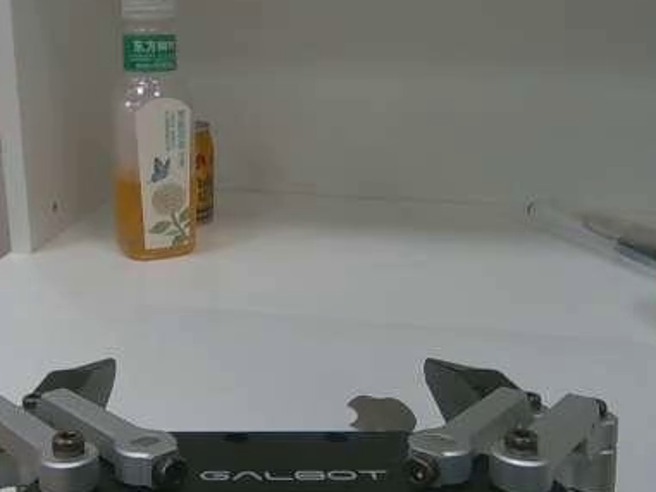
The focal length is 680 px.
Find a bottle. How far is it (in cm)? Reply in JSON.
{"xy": [155, 181], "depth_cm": 52.2}
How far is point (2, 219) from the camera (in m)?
0.832
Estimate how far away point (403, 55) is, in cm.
68.3
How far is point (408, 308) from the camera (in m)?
0.463
